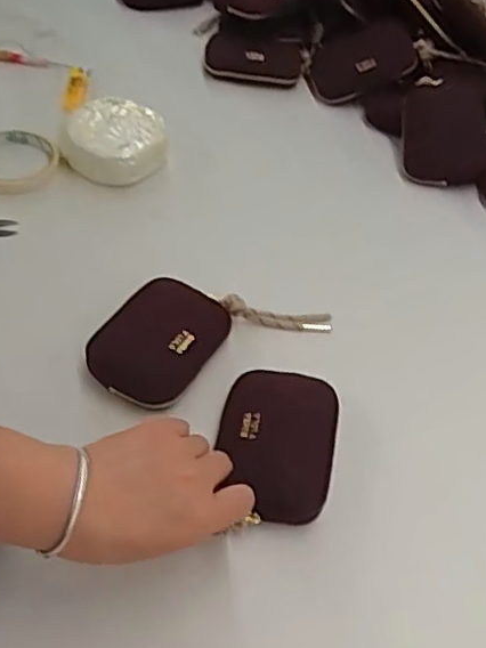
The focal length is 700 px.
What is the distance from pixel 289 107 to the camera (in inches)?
34.06

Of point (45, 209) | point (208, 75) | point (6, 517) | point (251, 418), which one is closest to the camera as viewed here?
point (6, 517)

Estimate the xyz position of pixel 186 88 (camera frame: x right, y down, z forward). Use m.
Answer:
(-0.073, -0.304, 0.906)

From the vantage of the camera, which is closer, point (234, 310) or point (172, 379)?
point (172, 379)

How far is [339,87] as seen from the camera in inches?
33.30

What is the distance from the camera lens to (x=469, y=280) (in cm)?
74.1

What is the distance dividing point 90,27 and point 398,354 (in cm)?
60.1

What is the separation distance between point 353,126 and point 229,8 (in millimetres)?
220

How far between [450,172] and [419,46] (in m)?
0.184

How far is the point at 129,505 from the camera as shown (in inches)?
15.15

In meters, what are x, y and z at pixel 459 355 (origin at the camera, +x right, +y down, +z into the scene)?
(0.196, 0.029, 0.640)

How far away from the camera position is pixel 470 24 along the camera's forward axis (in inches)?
34.13

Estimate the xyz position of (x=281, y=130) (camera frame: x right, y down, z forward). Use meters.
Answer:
(0.047, -0.238, 0.867)

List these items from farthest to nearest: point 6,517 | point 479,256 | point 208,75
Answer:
point 208,75 > point 479,256 > point 6,517

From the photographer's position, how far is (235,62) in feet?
2.798

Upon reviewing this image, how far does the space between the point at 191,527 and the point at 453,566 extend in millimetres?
227

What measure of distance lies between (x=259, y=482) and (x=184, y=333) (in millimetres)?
133

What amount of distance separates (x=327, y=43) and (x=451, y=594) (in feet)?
2.232

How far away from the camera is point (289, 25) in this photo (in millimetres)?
896

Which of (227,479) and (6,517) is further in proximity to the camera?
(227,479)

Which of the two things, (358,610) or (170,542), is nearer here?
(170,542)

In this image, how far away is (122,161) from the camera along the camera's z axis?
671 mm

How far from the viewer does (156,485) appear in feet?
1.299
